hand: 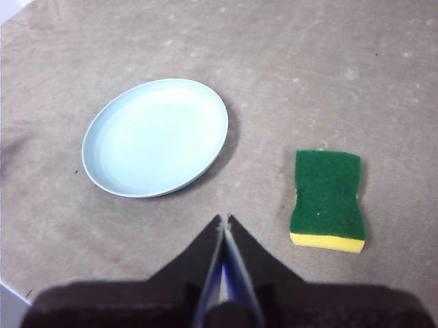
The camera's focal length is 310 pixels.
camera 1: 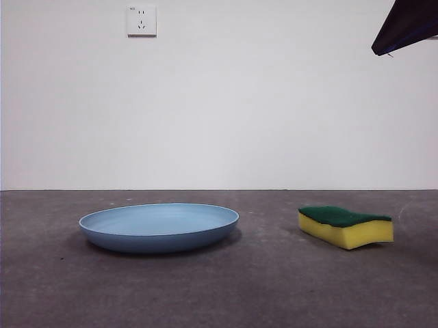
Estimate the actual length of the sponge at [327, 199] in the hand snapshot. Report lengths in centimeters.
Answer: 10.4 centimetres.
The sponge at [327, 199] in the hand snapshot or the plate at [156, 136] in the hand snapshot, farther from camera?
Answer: The plate.
